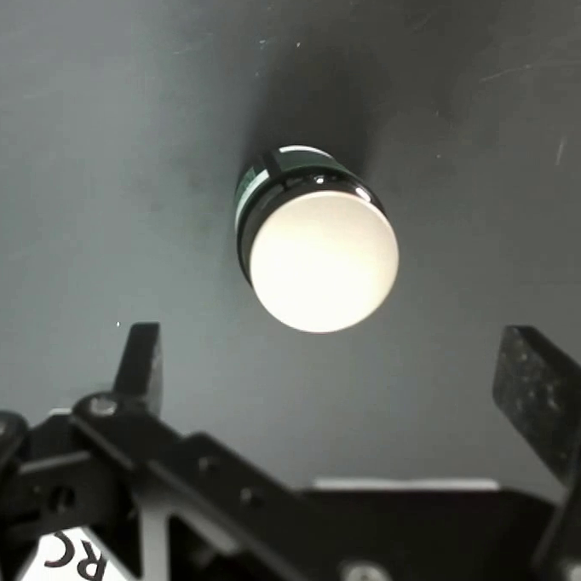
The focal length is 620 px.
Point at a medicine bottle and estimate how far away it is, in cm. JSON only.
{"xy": [320, 249], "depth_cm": 22.3}
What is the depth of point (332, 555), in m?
0.072
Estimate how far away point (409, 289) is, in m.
0.357
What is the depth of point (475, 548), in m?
0.084
